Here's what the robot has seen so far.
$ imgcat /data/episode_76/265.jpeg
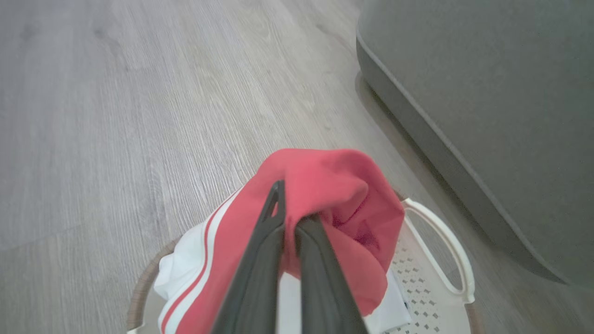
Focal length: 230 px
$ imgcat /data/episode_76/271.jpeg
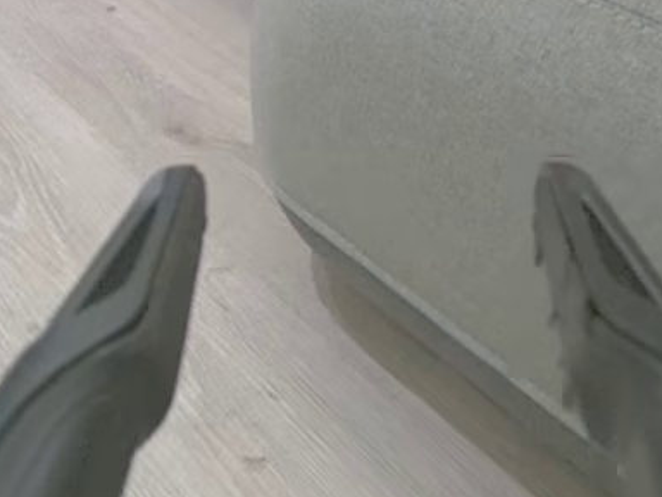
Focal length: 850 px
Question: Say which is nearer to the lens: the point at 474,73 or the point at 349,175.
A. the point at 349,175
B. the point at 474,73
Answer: B.

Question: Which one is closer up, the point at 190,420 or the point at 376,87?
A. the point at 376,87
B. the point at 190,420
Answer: A.

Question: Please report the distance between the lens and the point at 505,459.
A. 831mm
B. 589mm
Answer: B.

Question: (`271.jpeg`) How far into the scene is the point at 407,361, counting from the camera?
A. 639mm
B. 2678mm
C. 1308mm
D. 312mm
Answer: A.

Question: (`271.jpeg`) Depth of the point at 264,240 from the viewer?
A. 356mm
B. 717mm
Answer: B.

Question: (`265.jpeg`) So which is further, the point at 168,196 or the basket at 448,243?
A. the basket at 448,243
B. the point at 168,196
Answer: B.

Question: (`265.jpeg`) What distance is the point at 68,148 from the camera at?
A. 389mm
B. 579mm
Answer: A.

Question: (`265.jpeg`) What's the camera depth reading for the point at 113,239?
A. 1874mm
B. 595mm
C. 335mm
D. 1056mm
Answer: C.

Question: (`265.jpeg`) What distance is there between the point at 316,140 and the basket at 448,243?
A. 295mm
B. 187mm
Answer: A.

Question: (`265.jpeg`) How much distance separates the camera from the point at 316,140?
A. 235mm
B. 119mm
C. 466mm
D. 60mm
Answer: C.

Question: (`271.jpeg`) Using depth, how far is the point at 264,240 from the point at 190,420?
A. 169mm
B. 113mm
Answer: A.

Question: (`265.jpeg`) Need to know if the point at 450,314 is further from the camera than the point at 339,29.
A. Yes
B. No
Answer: B.

